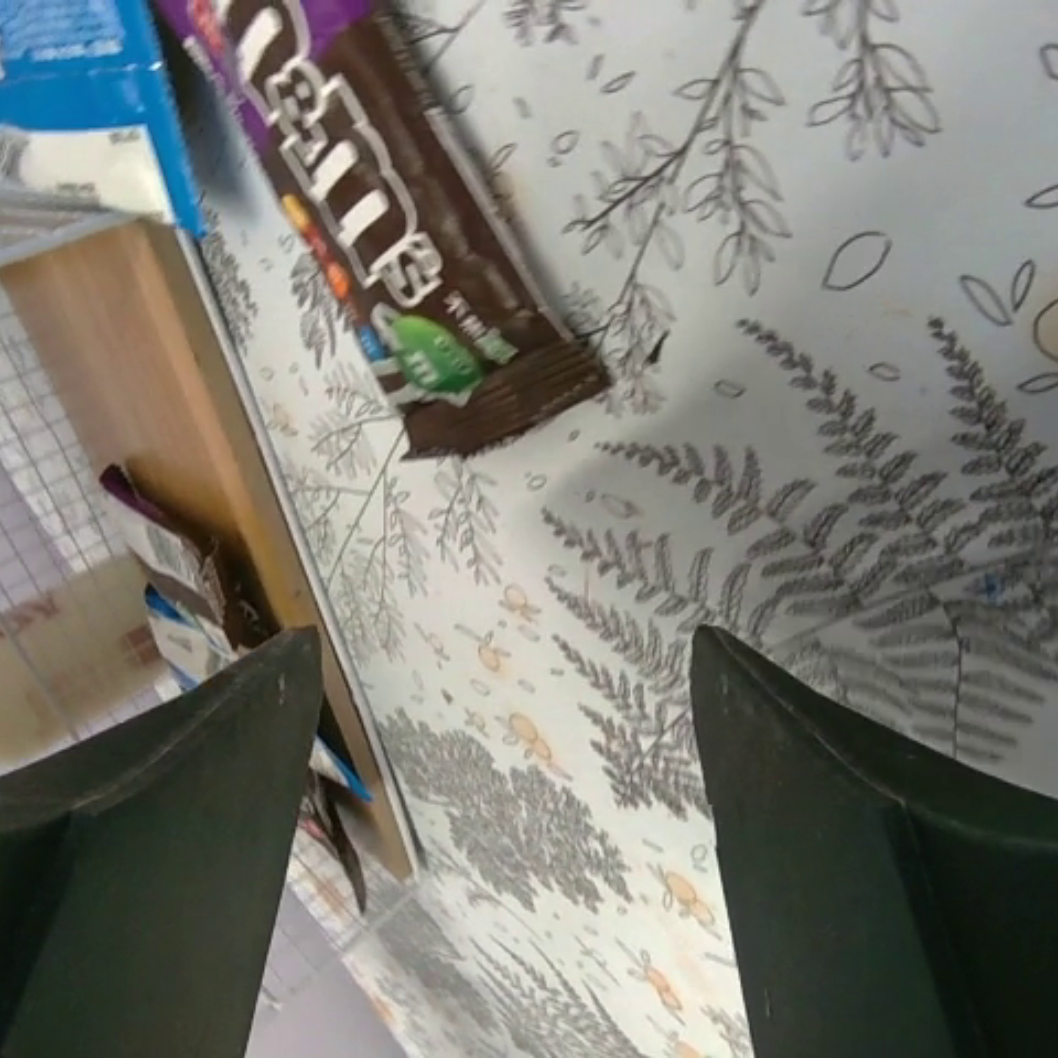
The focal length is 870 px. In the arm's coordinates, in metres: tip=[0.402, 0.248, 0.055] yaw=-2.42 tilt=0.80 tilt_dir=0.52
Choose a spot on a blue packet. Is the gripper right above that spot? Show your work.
Blue packet: pixel (67, 93)
Spot straight below the gripper: (645, 545)
Error right in the picture: about -0.163 m
Error up in the picture: about 0.057 m
Picture right, in the arm's axes = (cos(yaw), sin(yaw)) = (cos(-2.42), sin(-2.42)) = (-0.751, -0.661)
Picture up, in the arm's axes = (-sin(yaw), cos(yaw)) = (0.661, -0.751)
Move = error right * picture right + error up * picture up = -0.163 * (-0.751, -0.661) + 0.057 * (0.661, -0.751) = (0.160, 0.065) m
Target = tip + move = (0.402, 0.248) + (0.160, 0.065) = (0.562, 0.313) m
Distance to move = sqrt(0.160^2 + 0.065^2) = 0.173 m
Lined up (within 0.02 m)? 0.173 >= 0.02, so no
